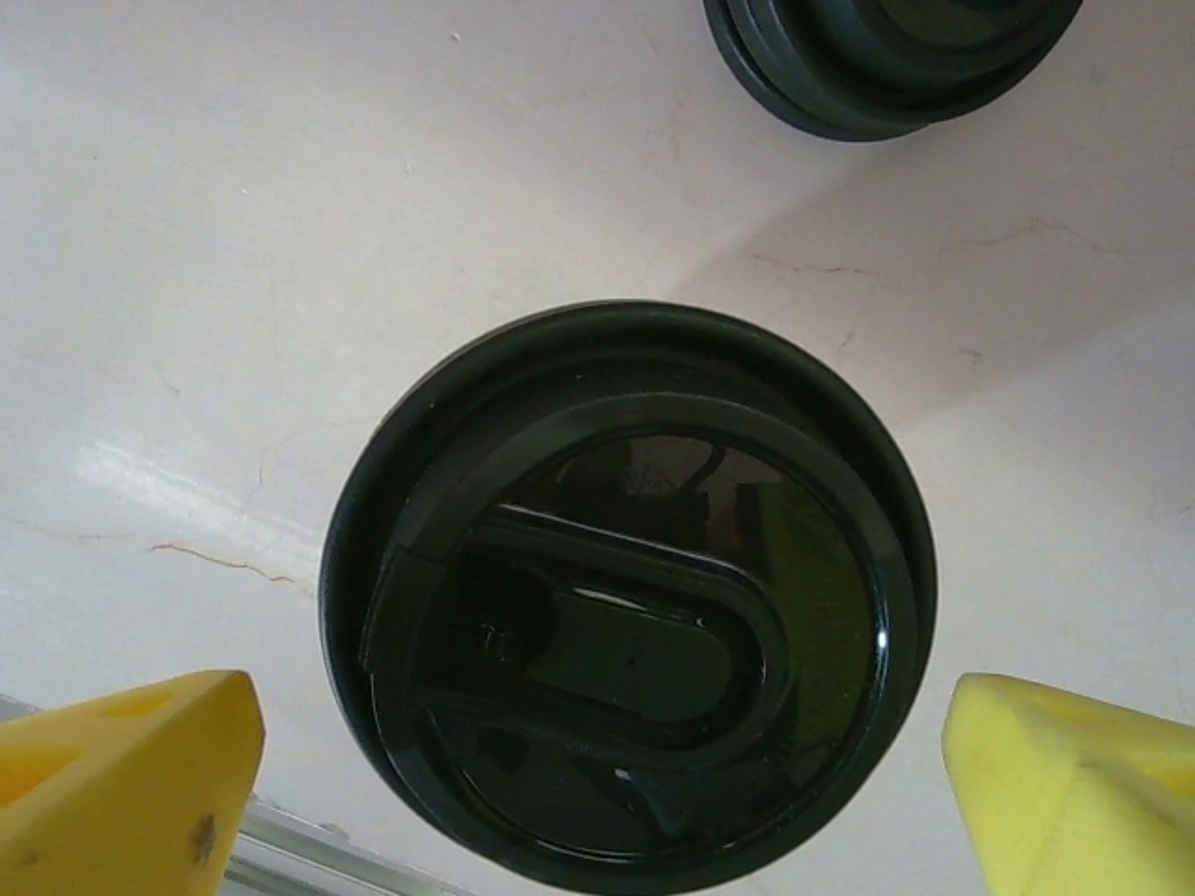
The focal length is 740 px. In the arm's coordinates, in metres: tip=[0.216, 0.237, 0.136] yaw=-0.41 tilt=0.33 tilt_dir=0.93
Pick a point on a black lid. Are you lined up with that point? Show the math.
Black lid: pixel (628, 598)
Going straight down, the gripper lands at: (604, 710)
Offset right in the picture ≈ 0.003 m
Offset up in the picture ≈ 0.016 m
Picture right, in the arm's axes = (cos(yaw), sin(yaw)) = (cos(-0.41), sin(-0.41)) = (0.917, -0.399)
Picture up, in the arm's axes = (-sin(yaw), cos(yaw)) = (0.399, 0.917)
Move = offset right × picture right + offset up × picture up = 0.003 × (0.917, -0.399) + 0.016 × (0.399, 0.917) = (0.009, 0.013) m
Target = tip + move = (0.216, 0.237) + (0.009, 0.013) = (0.225, 0.250) m
Length of the move = √(0.009² + 0.013²) = 0.016 m
Lined up (within 0.02 m)? 0.016 < 0.02, so yes
